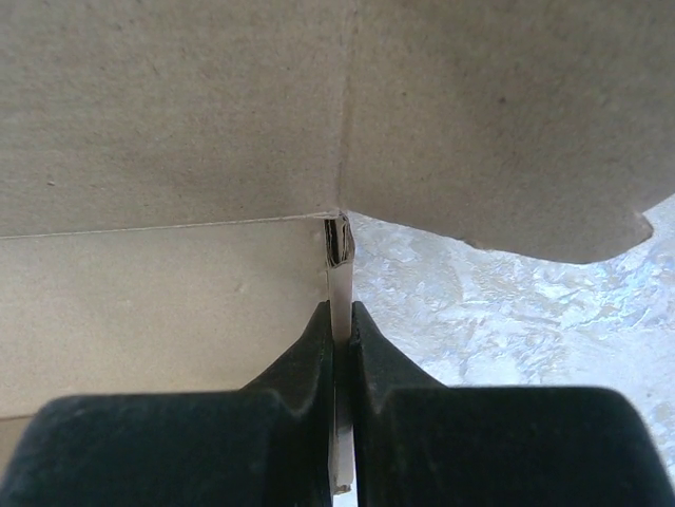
### the depth at point (353, 134)?
In this image, the depth of point (353, 134) is roughly 2.6 inches.

### Camera distance of point (97, 225)?
The camera is separated from point (97, 225) by 3.4 inches.

### For this image, determine the depth of point (165, 264).
Looking through the camera, point (165, 264) is about 5.5 inches away.

### Let me know the depth of point (411, 244).
The range from the camera to point (411, 244) is 6.1 inches.

### How far away does point (201, 265) sit from the point where this was shot?
Relative to the camera, point (201, 265) sits at a depth of 5.6 inches.

### I need to know: is point (146, 320) over 10 inches from the camera?
No

### How far does the camera sit from point (82, 254)?
Point (82, 254) appears at a camera distance of 5.3 inches.

